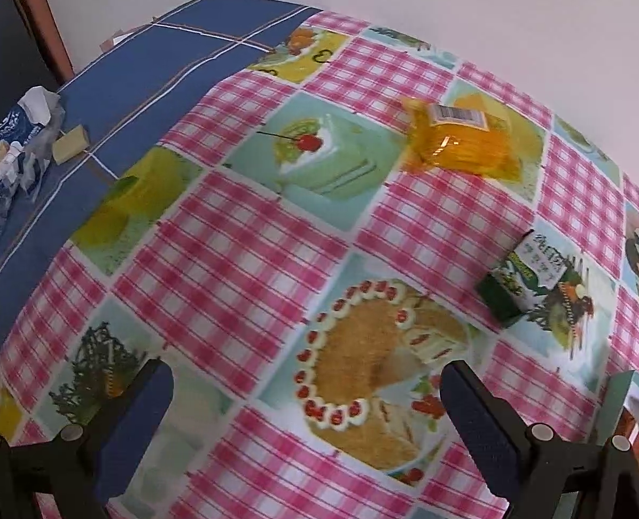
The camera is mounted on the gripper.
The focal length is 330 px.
### Can you tell me which is farther away, the green snack packet at 528,278 or the small beige block at 71,144?
small beige block

### Can you tell me which is farther away, the orange snack packet at 464,141 or the blue cloth at 130,80?
blue cloth

### Can you tell me which is farther away, the surface at 513,494 or the surface at 100,82?
surface at 100,82

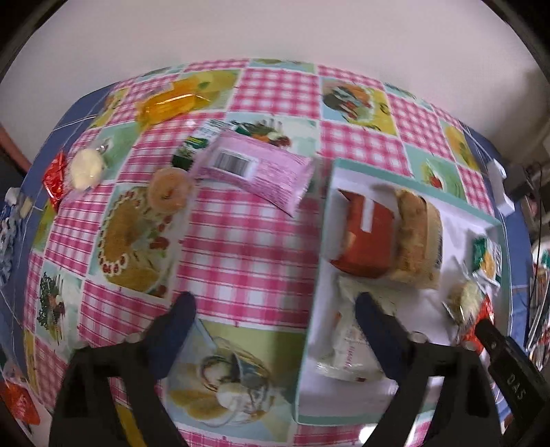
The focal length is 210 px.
### Can you tell me which is farther away, the orange candy at 170,189 or the surface at 410,145?
surface at 410,145

### Can you tell me which is farther away, the yellow packet at 172,101 or the pink packet at 254,172?
yellow packet

